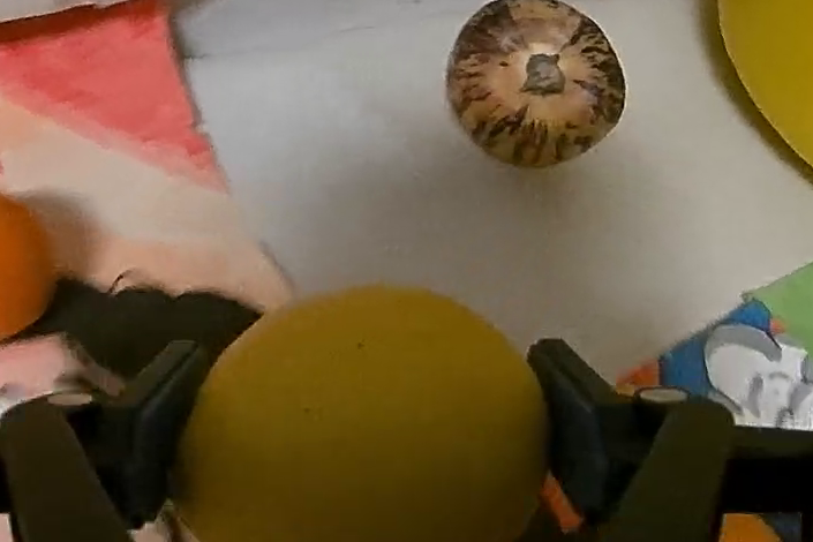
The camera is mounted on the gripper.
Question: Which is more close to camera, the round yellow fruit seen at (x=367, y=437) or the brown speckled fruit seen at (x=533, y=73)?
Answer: round yellow fruit

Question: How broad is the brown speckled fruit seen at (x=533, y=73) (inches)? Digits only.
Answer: 1.9

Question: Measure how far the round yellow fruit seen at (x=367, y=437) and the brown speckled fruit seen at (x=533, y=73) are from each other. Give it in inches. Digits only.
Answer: 5.7

